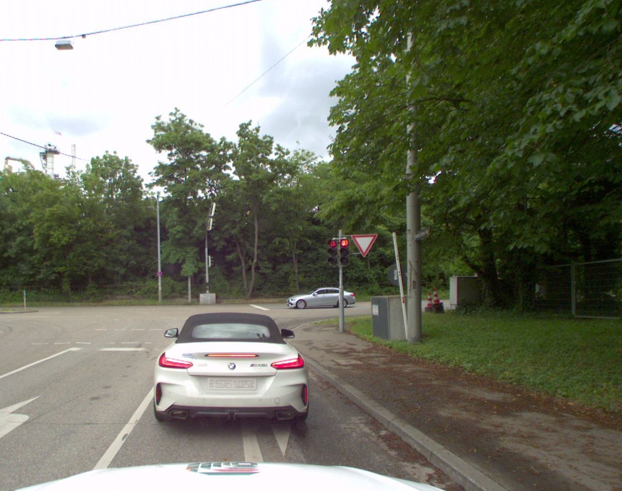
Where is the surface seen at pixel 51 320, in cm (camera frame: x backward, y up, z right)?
(-2064, -379, -1374)

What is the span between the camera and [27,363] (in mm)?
8327

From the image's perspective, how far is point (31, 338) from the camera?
12794 mm

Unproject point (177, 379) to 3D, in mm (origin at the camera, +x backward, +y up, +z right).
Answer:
(-4431, -1425, -1445)

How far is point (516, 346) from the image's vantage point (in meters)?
10.2

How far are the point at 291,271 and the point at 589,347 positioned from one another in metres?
32.4

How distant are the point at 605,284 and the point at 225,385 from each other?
73.3ft

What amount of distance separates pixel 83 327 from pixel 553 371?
16.3m

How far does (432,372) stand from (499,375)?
1029 mm

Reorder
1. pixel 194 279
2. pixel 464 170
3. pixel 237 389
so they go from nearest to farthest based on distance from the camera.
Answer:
pixel 237 389 < pixel 464 170 < pixel 194 279

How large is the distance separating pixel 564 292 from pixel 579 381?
681 inches

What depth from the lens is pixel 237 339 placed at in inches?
198

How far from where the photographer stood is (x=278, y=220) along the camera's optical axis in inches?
1593

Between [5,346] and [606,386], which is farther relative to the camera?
[5,346]

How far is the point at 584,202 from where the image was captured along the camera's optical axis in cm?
2285

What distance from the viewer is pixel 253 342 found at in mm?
5038

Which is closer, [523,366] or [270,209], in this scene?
[523,366]

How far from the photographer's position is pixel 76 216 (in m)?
37.2

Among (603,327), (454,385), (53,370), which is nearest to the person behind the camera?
(454,385)

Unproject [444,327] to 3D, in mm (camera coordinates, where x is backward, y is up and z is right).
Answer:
(-14202, -2480, 3832)

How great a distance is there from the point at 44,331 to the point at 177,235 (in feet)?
77.9

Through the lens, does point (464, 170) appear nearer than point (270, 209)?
Yes

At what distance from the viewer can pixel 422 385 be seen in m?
7.02
